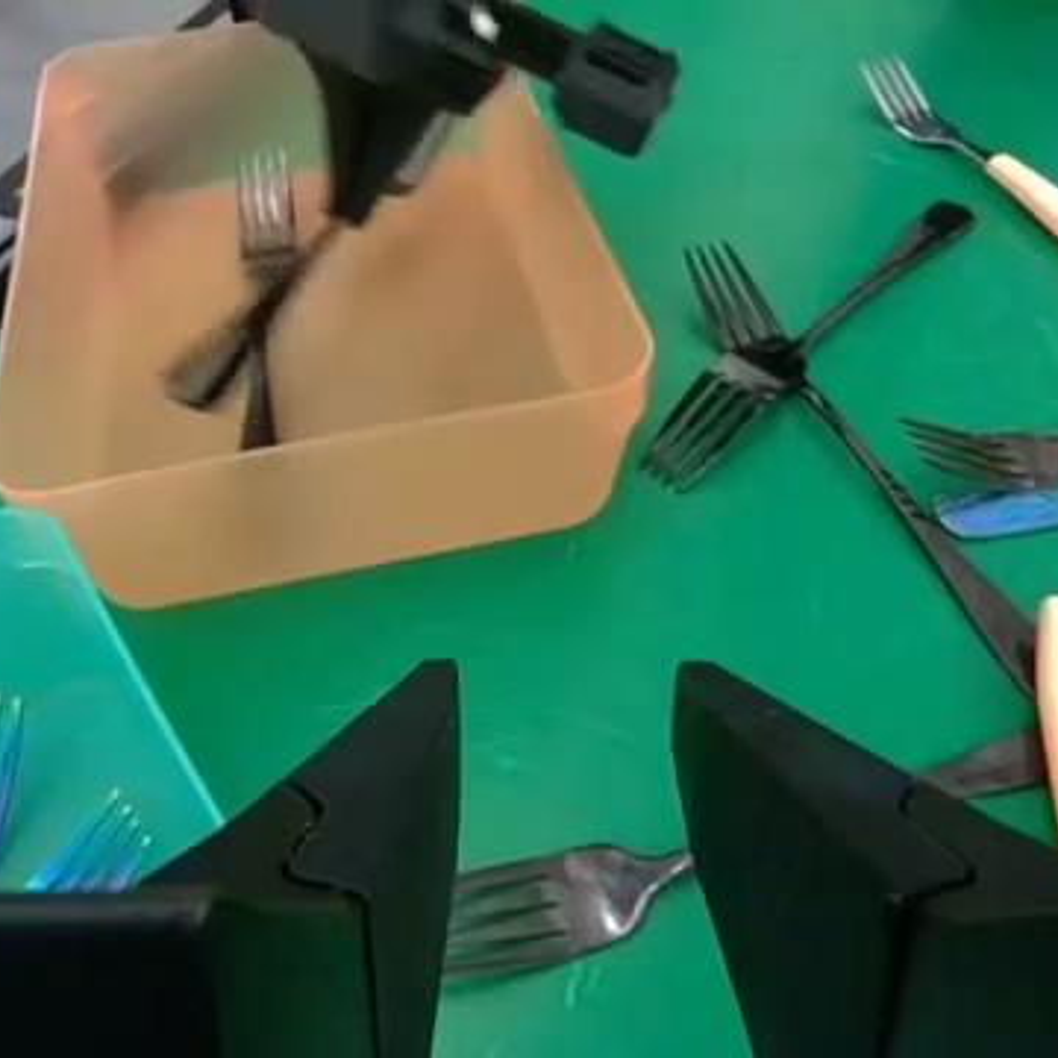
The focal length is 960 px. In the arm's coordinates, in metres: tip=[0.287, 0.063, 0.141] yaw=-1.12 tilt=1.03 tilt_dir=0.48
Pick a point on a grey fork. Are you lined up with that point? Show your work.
Grey fork: at (545, 909)
Where the gripper would land if lowered straight down: (547, 1011)
Gap right in the picture ≈ 0.000 m
Gap up in the picture ≈ 0.023 m
Picture right, in the arm's axes = (cos(yaw), sin(yaw)) = (cos(-1.12), sin(-1.12)) = (0.436, -0.900)
Picture up, in the arm's axes = (-sin(yaw), cos(yaw)) = (0.900, 0.436)
Move = gap right × picture right + gap up × picture up = 0.000 × (0.436, -0.900) + 0.023 × (0.900, 0.436) = (0.021, 0.010) m
New position = tip + move = (0.287, 0.063) + (0.021, 0.010) = (0.308, 0.073) m
Distance to move = √(0.021² + 0.010²) = 0.023 m
Lined up (within 0.02 m)? 0.023 ≥ 0.02, so no
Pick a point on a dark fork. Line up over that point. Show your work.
Dark fork: at (1021, 459)
Where the gripper would land if lowered straight down: (547, 1011)
Gap right in the picture ≈ 0.166 m
Gap up in the picture ≈ 0.168 m
Picture right, in the arm's axes = (cos(yaw), sin(yaw)) = (cos(-1.12), sin(-1.12)) = (0.436, -0.900)
Picture up, in the arm's axes = (-sin(yaw), cos(yaw)) = (0.900, 0.436)
Move = gap right × picture right + gap up × picture up = 0.166 × (0.436, -0.900) + 0.168 × (0.900, 0.436) = (0.224, -0.076) m
New position = tip + move = (0.287, 0.063) + (0.224, -0.076) = (0.511, -0.013) m
Distance to move = √(0.224² + (-0.076)²) = 0.237 m
Lined up before the move (within 0.02 m)? 0.237 ≥ 0.02, so no
